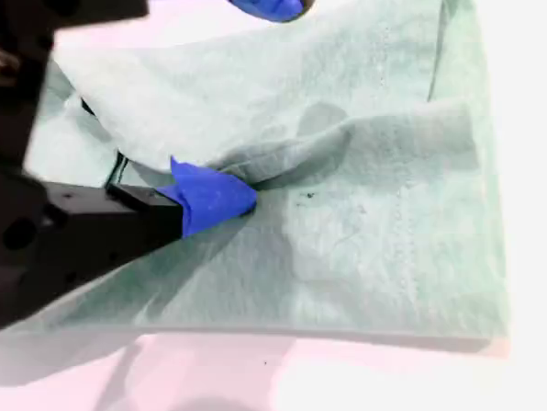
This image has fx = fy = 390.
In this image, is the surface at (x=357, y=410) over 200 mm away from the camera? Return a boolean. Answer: false
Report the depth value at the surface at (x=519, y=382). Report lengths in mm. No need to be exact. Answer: 105 mm
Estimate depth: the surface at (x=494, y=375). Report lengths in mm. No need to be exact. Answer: 108 mm
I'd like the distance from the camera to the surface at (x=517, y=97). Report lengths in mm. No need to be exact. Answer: 140 mm
